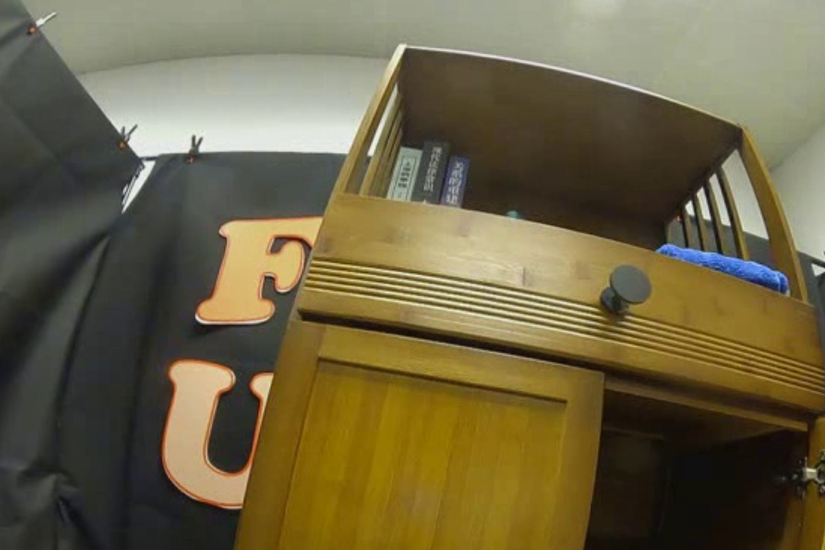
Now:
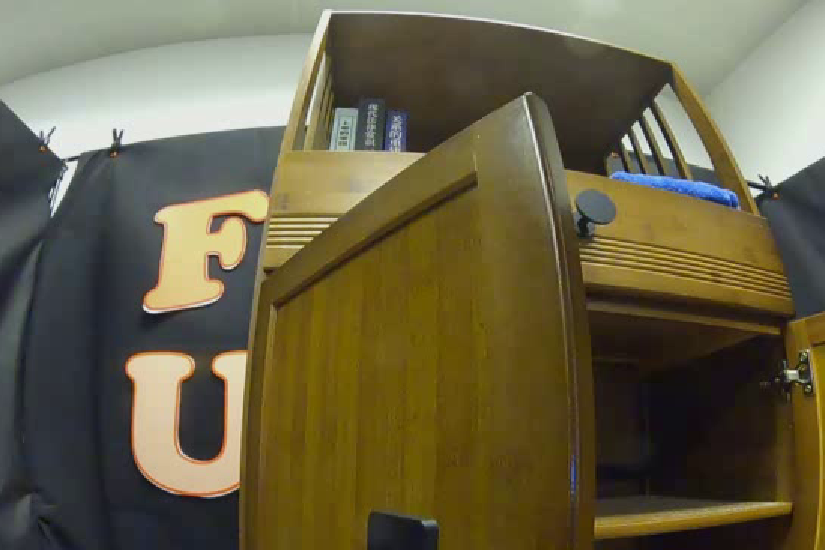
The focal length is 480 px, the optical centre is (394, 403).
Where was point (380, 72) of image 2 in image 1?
[449, 114]
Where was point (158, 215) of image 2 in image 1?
[223, 228]
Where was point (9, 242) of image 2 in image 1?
[77, 233]
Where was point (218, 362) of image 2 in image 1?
[257, 381]
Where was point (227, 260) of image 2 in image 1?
[282, 283]
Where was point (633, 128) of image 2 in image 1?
[697, 193]
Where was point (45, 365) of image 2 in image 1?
[92, 357]
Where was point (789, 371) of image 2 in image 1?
[808, 469]
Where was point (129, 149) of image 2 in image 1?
[206, 157]
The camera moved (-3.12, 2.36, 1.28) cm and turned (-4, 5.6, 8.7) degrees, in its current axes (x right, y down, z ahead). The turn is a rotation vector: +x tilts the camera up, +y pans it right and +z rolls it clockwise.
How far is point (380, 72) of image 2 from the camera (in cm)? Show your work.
In image 1: (449, 114)
Lens distortion: too large to triangulate
Estimated depth ≈ 67.4 cm
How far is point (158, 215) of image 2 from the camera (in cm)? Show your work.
In image 1: (223, 228)
Lens distortion: too large to triangulate
Estimated depth ≈ 92.3 cm
